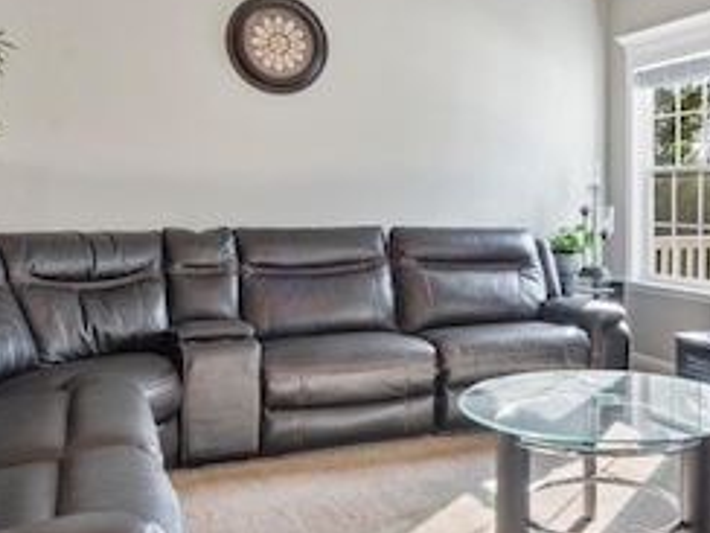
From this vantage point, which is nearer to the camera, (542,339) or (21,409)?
(21,409)

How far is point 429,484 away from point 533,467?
1.59ft

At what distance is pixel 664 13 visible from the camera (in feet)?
16.1

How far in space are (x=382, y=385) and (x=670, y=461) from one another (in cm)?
130

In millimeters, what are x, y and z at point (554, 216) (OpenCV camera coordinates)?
(1337, -333, 5495)

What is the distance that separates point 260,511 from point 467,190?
2.67 metres

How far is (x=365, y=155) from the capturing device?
5.05 metres

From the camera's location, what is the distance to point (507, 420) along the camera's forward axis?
2.54 metres

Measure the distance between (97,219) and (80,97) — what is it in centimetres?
62

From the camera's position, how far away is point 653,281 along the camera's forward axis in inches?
206

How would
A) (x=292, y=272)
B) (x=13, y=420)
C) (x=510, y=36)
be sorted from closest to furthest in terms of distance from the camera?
(x=13, y=420) → (x=292, y=272) → (x=510, y=36)

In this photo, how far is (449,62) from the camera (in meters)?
5.17

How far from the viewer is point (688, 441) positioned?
2261mm

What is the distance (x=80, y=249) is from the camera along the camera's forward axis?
4.18m

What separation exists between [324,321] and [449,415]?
31.5 inches

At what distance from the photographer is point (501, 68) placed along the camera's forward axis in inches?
208

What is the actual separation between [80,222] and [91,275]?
564 mm

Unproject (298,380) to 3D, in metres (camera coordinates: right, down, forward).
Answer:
(-0.21, 0.48, 3.82)

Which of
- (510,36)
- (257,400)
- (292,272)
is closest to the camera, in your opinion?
(257,400)

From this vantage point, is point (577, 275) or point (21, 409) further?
point (577, 275)

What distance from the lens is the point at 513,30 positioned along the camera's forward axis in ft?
17.4

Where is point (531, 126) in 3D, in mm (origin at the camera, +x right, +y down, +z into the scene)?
(1163, -915, 5395)

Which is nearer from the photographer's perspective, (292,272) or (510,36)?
(292,272)
